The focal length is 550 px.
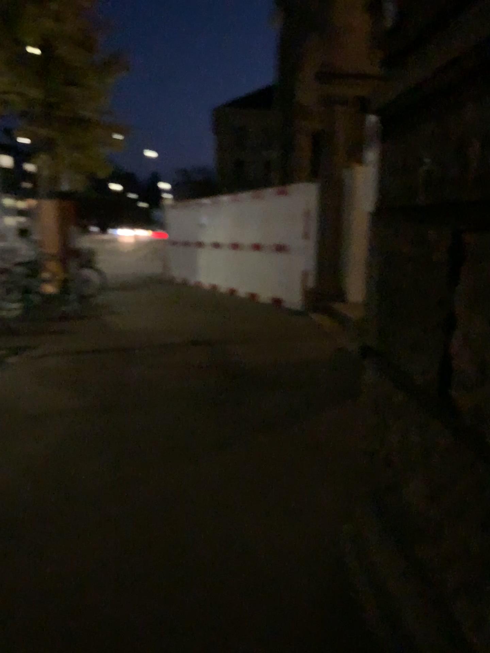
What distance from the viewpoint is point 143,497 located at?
284cm

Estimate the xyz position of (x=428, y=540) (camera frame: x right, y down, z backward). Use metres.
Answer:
(0.51, 0.61, -1.53)

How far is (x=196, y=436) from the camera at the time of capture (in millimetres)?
3686

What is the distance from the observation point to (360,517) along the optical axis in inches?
88.8

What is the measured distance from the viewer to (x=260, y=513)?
8.81ft

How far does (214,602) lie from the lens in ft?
6.69

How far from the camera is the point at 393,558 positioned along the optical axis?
1.83 meters

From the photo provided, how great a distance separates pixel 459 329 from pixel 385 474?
786 millimetres

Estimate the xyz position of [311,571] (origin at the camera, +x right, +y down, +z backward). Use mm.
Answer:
(271, 1013, -2215)

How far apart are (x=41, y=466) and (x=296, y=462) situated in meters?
1.50

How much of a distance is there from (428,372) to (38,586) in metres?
1.70

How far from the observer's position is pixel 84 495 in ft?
9.45

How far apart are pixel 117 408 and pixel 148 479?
1.31m

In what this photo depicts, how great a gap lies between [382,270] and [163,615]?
146 cm

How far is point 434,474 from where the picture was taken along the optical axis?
4.92ft

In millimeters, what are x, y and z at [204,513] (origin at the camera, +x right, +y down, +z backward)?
(-193, 940, -2680)

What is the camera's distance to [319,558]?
2301mm
